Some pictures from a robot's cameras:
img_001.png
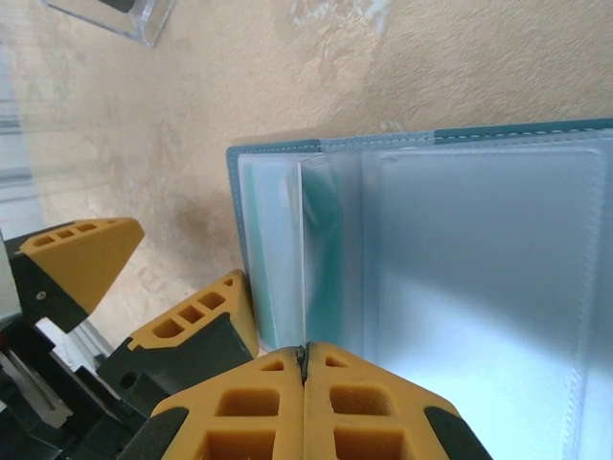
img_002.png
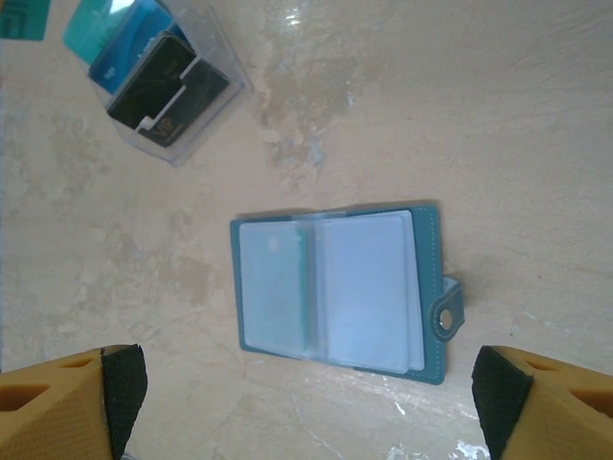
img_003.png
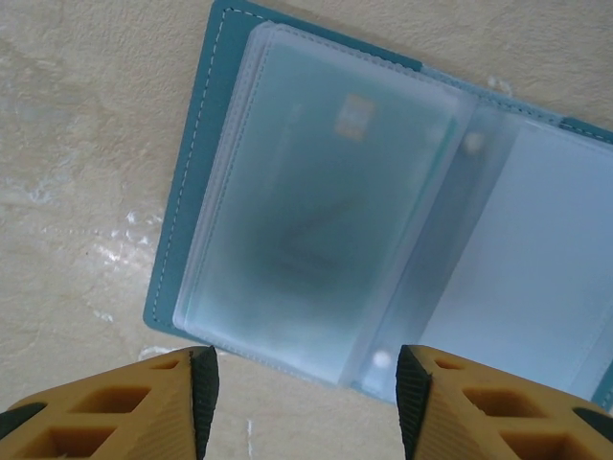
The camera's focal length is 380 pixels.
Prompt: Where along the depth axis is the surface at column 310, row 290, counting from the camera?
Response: 11.4 cm

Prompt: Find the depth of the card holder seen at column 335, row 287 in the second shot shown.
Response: 24.9 cm

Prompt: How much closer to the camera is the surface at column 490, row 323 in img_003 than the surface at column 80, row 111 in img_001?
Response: 19.6 cm

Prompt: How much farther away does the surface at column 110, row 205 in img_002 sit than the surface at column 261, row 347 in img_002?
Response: 11.7 cm

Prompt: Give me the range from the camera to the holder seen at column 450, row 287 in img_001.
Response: 11.0 cm

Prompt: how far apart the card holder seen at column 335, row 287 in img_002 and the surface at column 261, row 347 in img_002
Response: 8.2 cm

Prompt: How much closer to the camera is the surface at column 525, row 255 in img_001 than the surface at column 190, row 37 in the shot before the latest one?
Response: 17.1 cm

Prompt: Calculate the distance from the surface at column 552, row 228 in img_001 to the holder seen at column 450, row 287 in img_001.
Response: 3.2 cm

